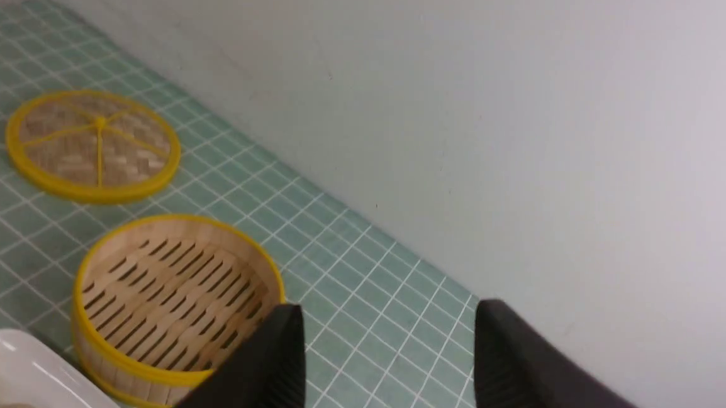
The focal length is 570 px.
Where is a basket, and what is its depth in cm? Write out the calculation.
Location: (178, 285)
Opposite edges: (88, 373), (234, 229)
Size in the image = √((234 - 88)² + (373 - 229)²) = 205 px
Actual size ≈ 23.1 cm
Distance = focal length × actual size / size in the image = 570 × 23.1 / 205 = 64.2 cm
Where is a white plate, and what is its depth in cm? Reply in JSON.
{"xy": [30, 376], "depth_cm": 56.6}
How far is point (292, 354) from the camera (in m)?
0.100
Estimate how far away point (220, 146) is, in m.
0.947
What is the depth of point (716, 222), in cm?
65.7
